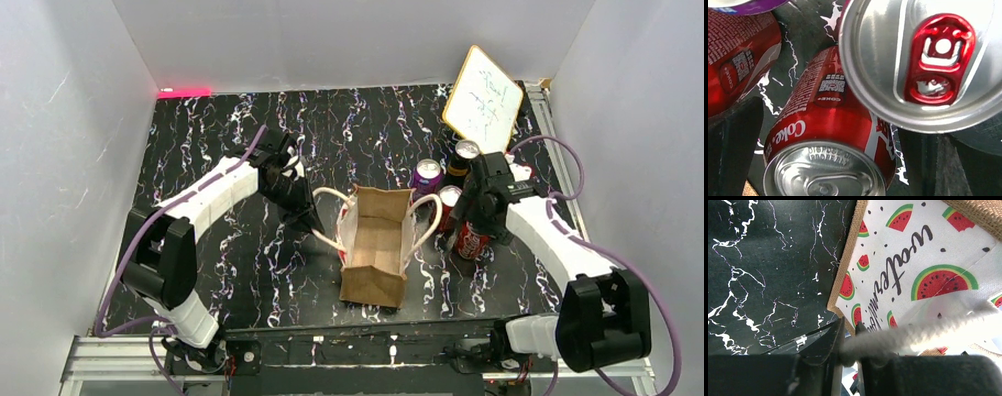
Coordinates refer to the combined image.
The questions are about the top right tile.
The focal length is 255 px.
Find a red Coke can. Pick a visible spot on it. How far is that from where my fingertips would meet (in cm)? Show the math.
Where the fingertips would meet: at (829, 101), depth: about 14.9 cm
Red Coke can: at (831, 168), depth: about 9.9 cm
Ahead = object depth - fingertip depth = 9.9 - 14.9 = -5.0 cm
Right of the fingertips: about 0.3 cm
Down from the fingertips: about 2.0 cm
Total distance = sqrt(ahead^2 + right^2 + down^2) = sqrt((-5.0)^2 + 0.3^2 + 2.0^2) = 5.4 cm
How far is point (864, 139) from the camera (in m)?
0.101
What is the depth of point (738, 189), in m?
0.112
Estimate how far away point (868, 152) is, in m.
0.098
